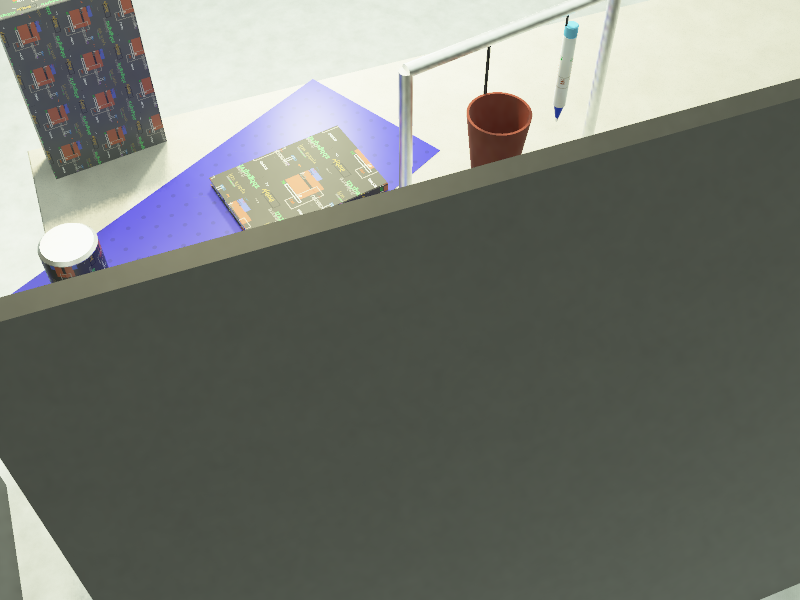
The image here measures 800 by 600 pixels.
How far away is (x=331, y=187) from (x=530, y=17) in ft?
1.413

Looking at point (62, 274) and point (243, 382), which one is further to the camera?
point (62, 274)

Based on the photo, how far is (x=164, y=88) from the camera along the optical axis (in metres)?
2.930

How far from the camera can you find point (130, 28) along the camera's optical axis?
131.2cm

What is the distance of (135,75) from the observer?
1368 mm

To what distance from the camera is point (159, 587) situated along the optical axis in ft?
3.088

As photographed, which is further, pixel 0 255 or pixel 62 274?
pixel 0 255

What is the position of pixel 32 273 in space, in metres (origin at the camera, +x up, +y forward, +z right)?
(0.068, 2.470, -0.942)

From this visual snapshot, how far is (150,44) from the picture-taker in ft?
10.058

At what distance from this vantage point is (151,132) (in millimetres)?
1452

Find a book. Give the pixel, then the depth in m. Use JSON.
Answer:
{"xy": [298, 180], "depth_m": 1.403}

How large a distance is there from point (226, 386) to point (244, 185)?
706 mm

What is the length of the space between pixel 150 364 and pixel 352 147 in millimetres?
819

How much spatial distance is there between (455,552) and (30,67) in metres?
0.836

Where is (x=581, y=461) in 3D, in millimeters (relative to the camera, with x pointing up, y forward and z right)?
(-183, 1091, 205)

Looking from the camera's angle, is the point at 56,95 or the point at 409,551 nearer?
the point at 409,551

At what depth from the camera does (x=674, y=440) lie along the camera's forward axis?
1146mm

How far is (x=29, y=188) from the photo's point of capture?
266.2 cm
